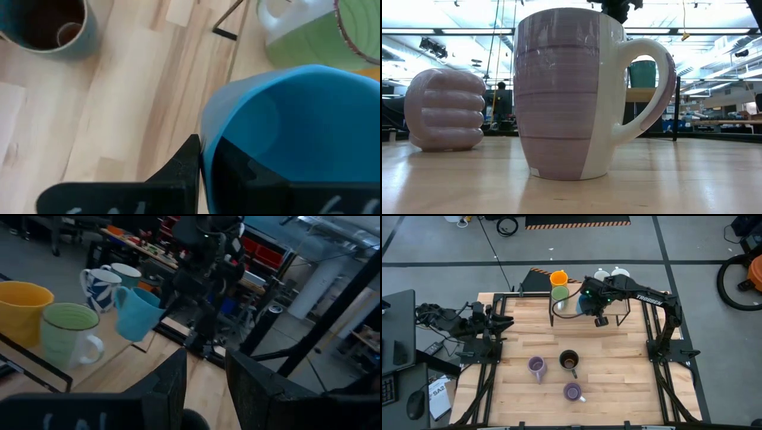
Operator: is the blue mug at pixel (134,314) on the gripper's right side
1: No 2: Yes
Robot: 1
